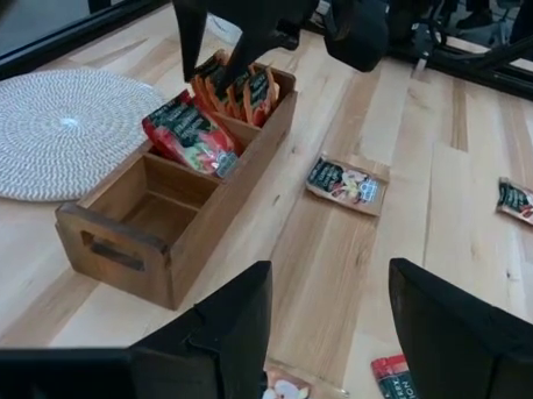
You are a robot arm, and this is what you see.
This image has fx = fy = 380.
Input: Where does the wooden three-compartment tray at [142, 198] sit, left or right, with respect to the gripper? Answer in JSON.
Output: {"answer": "left"}
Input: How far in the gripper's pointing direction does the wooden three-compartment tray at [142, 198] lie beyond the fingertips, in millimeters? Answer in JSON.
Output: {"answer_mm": 190}
